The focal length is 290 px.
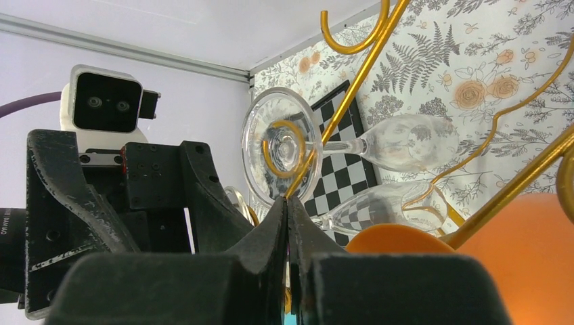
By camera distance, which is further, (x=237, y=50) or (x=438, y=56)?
(x=237, y=50)

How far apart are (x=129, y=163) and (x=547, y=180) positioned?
1.404ft

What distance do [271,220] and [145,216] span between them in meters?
0.12

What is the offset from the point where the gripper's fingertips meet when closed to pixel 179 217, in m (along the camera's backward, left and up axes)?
(-0.059, 0.078, -0.019)

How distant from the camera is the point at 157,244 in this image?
0.632 ft

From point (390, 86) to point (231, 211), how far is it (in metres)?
0.43

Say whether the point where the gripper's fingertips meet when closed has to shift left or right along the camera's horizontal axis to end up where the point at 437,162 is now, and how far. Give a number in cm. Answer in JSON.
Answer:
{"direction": "right", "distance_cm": 20.8}

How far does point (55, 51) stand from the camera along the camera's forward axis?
26.42 inches

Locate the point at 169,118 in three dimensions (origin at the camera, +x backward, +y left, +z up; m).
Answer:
(-0.828, 0.341, 0.135)

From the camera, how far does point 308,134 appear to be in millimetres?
164

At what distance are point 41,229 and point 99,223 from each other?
4.7 cm

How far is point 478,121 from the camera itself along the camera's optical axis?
1.291ft

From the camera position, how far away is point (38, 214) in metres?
0.15

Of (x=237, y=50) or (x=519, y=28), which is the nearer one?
(x=519, y=28)

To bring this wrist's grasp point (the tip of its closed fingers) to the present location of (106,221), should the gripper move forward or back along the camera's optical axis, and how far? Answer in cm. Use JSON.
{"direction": "back", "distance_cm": 2.3}

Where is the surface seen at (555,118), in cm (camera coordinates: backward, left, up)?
(-33.0, -30.2, 5.4)

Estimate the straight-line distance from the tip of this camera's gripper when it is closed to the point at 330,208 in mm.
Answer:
446

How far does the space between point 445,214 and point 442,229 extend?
0.076ft

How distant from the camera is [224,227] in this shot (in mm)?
169

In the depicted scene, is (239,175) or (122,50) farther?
(239,175)

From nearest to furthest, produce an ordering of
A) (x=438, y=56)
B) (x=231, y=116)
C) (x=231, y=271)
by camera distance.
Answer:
(x=231, y=271) → (x=438, y=56) → (x=231, y=116)

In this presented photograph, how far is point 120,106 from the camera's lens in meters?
0.22

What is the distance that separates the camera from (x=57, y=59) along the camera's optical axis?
2.211ft

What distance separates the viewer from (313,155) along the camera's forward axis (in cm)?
16.5

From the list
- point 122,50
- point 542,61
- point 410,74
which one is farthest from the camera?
point 122,50

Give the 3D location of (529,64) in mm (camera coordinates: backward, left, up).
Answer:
(-349, -289, 122)

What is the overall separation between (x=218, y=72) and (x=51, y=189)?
2.698 feet
